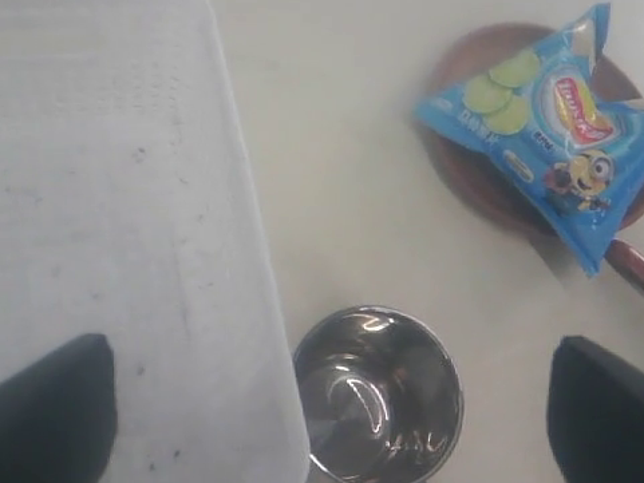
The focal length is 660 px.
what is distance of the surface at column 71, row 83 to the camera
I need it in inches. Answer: 12.0 inches
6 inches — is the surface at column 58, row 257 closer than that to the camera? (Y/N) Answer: N
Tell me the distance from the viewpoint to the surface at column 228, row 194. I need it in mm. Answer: 272 millimeters
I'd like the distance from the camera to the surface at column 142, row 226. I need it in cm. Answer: 31.3 centimeters
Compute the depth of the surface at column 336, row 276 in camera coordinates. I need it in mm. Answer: 330 millimeters
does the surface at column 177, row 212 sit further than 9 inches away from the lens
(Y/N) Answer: Y
